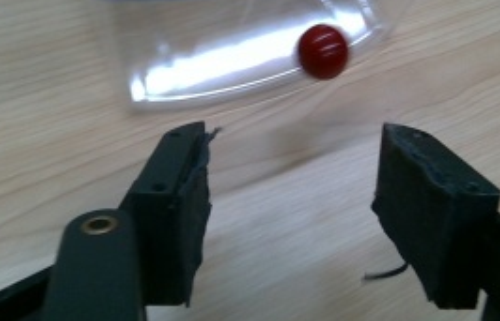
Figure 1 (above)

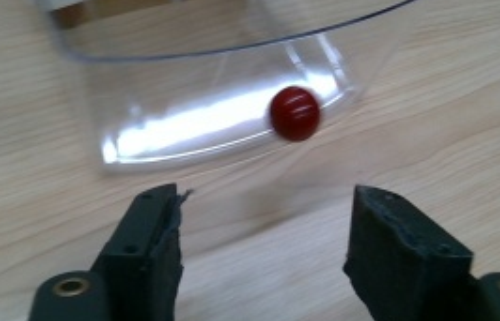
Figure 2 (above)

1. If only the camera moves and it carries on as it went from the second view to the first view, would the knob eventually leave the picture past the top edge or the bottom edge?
The top edge
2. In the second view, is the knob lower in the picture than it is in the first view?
Yes
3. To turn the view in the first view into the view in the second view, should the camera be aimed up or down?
Up
